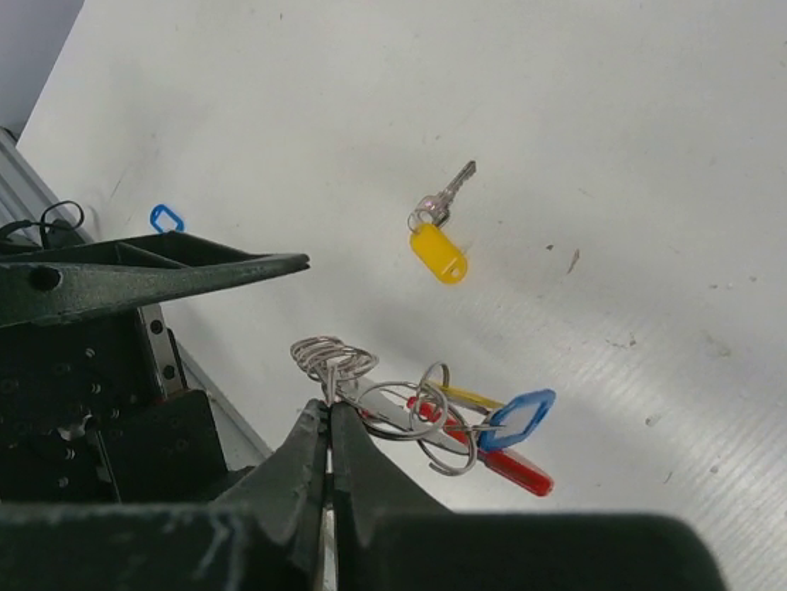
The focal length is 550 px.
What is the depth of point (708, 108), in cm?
29.2
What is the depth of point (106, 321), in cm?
21.6
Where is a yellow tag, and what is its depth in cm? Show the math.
Pixel: (429, 244)
Endpoints: (416, 229), (461, 278)
Apparent size = √((461 - 416)² + (278 - 229)²) = 67 px
Real size ≈ 4.6 cm
Distance from the camera = focal length × real size / apparent size = 550 × 4.6 / 67 = 37.8 cm
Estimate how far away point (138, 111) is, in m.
0.540
